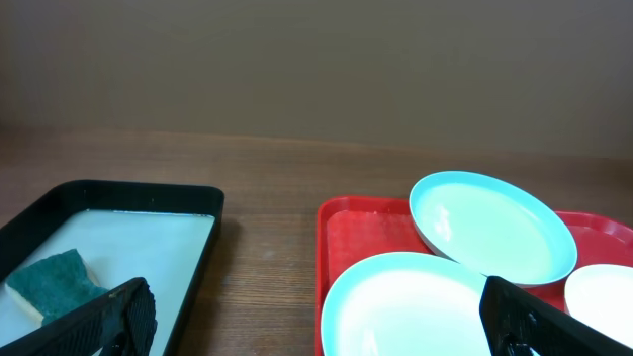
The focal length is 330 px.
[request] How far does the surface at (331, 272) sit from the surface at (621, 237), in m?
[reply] about 0.38 m
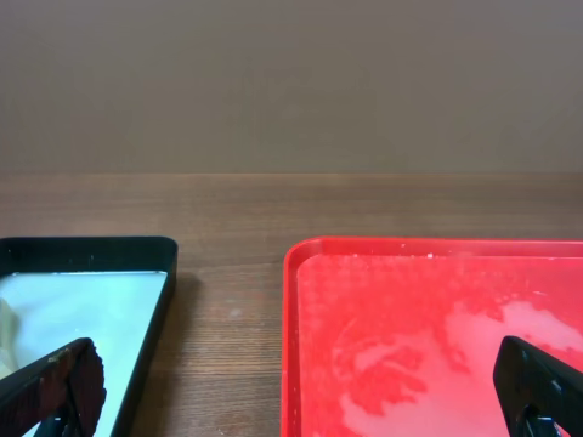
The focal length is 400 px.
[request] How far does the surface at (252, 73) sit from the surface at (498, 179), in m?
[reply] about 0.41 m
